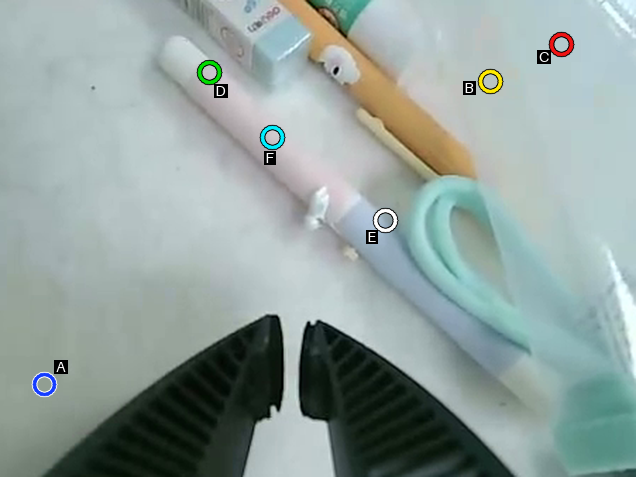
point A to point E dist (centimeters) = 9.5
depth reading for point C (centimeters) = 21.2
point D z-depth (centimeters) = 17.9
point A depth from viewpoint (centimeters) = 15.4
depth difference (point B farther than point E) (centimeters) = 3.1
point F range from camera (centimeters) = 17.6
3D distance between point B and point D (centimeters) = 8.8
